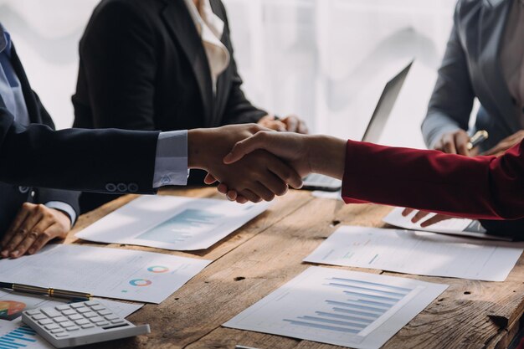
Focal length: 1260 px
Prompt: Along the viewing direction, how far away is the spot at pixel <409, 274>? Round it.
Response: In this image, the depth of the spot at pixel <409, 274> is roughly 1.8 metres.

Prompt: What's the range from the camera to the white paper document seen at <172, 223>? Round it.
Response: From where the picture was taken, the white paper document seen at <172, 223> is about 2.1 metres away.

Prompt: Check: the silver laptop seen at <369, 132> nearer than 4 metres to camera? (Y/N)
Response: Y

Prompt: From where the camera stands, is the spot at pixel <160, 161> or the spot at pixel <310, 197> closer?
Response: In the depth comparison of the spot at pixel <160, 161> and the spot at pixel <310, 197>, the closer one is the spot at pixel <160, 161>.

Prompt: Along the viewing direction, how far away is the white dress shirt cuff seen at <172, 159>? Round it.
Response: The image puts the white dress shirt cuff seen at <172, 159> at a depth of 1.9 metres.

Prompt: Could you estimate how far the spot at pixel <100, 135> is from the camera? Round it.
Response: The distance from the camera to the spot at pixel <100, 135> comes out to 1.9 metres.

